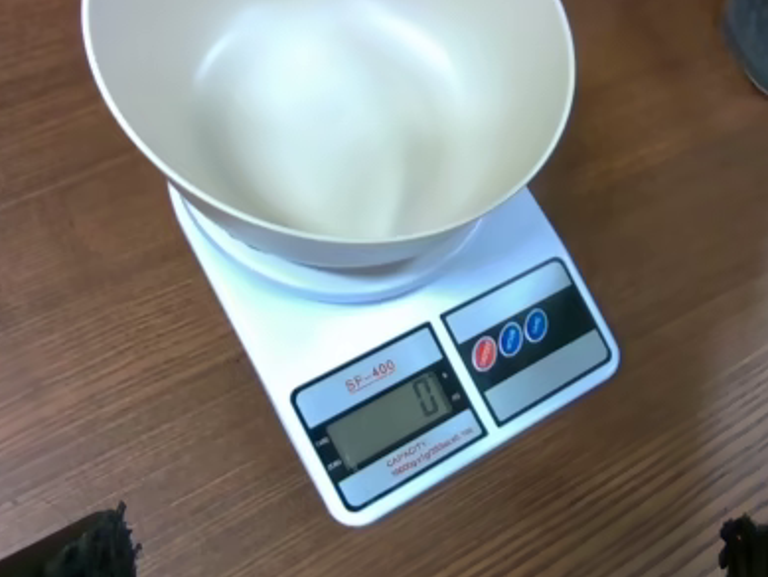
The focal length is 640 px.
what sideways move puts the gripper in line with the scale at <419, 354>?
left 0.011 meters

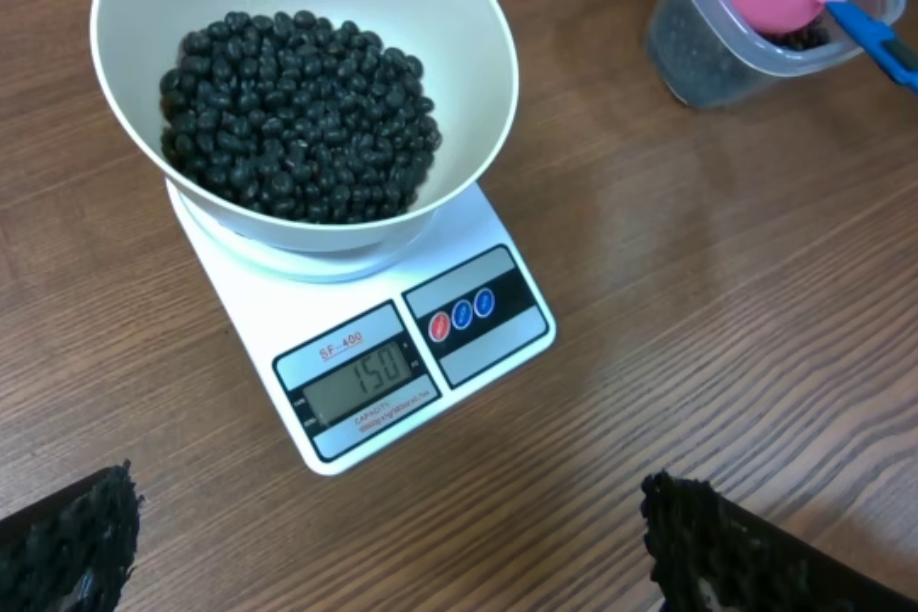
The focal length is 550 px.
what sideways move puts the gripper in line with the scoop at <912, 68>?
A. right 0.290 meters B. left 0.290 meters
A

